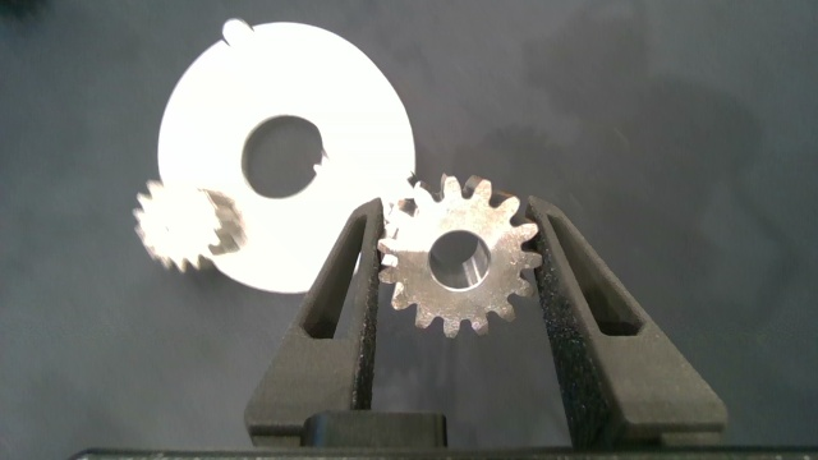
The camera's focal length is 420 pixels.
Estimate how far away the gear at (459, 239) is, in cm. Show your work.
Real size ≈ 3.6 cm
Edge pixels: (456, 178), (463, 319)
Size in pixels = √((463 - 456)² + (319 - 178)²) = 141 px
Depth = focal length × real size / size in pixels = 420 × 3.6 / 141 = 10.7 cm
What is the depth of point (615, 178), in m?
0.212
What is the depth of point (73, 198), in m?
0.243
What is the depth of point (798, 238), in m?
0.204
